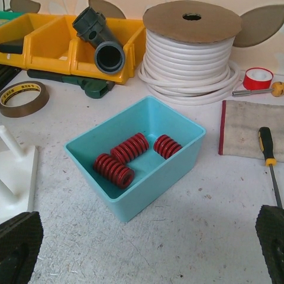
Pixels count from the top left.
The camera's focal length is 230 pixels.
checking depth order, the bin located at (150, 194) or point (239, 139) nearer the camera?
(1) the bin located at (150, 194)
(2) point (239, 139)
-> (1)
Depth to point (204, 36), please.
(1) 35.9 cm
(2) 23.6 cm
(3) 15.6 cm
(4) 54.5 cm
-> (1)
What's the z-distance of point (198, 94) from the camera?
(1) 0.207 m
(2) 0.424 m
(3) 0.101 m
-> (2)
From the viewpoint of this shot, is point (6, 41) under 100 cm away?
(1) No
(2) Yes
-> (2)
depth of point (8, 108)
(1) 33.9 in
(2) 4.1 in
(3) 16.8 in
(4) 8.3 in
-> (3)
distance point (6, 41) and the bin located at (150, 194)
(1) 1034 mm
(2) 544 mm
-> (2)
